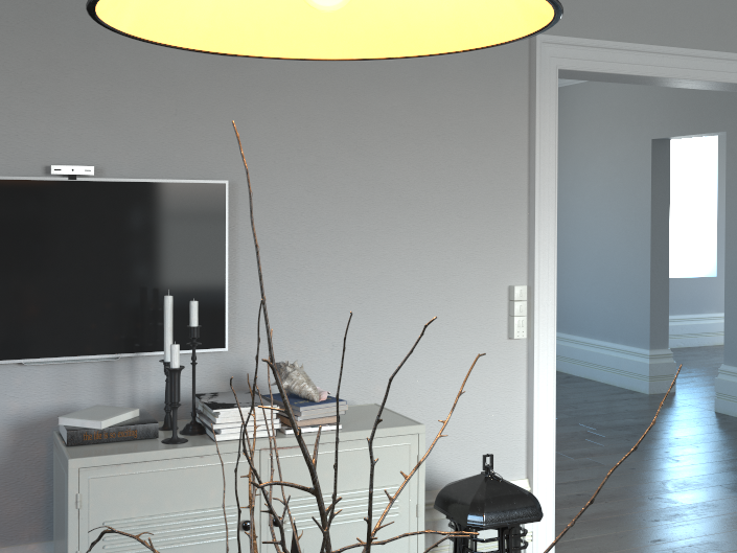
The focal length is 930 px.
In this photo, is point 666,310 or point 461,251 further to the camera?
point 666,310

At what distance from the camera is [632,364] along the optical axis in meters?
7.81

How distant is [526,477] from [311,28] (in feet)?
10.0

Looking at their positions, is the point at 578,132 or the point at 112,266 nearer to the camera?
the point at 112,266

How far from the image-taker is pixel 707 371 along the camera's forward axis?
28.8 feet

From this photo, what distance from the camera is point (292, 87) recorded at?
3.39 meters

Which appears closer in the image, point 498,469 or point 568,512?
point 498,469

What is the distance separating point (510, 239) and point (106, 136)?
1.68 meters

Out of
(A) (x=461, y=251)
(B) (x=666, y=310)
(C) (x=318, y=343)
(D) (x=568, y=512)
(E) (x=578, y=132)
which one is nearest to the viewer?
(C) (x=318, y=343)

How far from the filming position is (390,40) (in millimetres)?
1213

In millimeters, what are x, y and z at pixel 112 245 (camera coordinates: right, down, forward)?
(-867, -106, 3116)

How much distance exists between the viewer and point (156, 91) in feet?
10.4

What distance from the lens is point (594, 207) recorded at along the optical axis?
8.25 meters

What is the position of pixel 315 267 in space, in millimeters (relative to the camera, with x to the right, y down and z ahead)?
(-200, -36, 3476)

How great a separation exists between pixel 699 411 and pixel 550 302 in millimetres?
3646

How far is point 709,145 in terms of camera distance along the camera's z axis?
10.6 m

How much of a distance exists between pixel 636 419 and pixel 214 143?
447 cm

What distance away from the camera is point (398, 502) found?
3.10 meters

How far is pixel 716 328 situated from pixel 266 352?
833cm

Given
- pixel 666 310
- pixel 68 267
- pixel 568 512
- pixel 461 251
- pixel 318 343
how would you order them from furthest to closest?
pixel 666 310
pixel 568 512
pixel 461 251
pixel 318 343
pixel 68 267

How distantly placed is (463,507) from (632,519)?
1.63m

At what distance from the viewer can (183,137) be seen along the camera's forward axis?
3233mm

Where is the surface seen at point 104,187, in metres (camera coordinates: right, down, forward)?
(-0.89, -0.30, 3.09)
